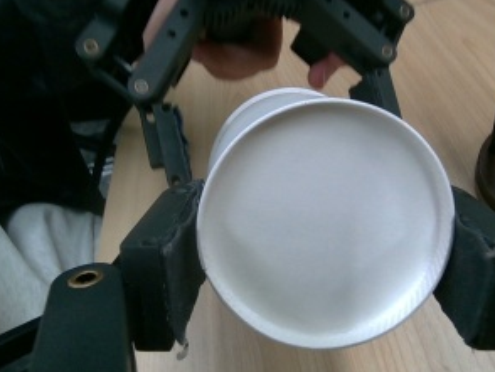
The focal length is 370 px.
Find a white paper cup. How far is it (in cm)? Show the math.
Position in the image: (327, 214)
Edges: (295, 345), (356, 102)
Apparent size = √((356 - 295)² + (345 - 102)²) = 251 px
True size ≈ 5.5 cm
Depth = focal length × true size / apparent size = 370 × 5.5 / 251 = 8.1 cm
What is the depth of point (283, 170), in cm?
8.0
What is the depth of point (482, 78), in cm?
30.6
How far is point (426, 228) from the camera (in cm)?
8.2
